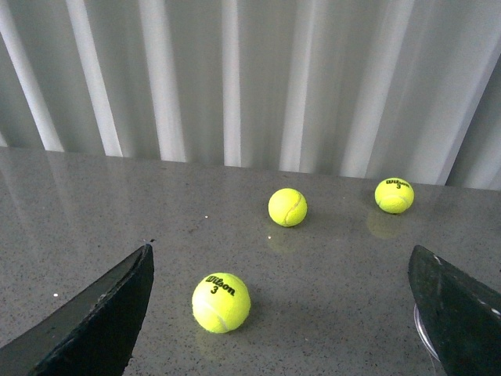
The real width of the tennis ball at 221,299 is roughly 67mm.
